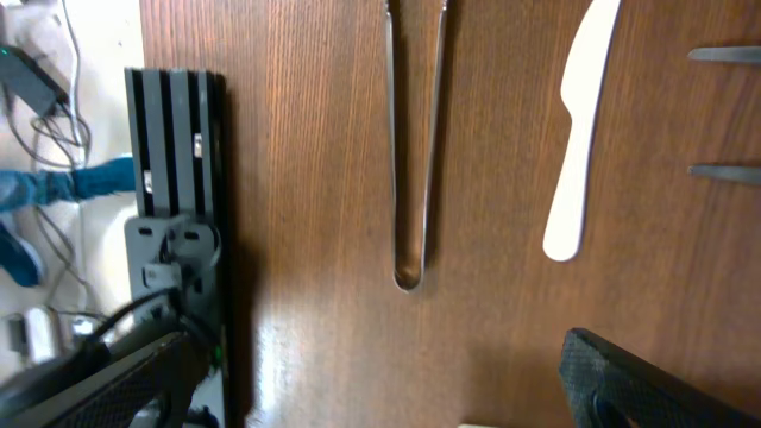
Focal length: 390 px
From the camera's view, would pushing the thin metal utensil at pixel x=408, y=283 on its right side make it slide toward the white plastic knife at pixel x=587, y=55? No
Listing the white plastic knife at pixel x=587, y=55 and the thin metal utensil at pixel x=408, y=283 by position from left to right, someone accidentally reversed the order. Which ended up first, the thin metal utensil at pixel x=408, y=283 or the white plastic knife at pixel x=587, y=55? The white plastic knife
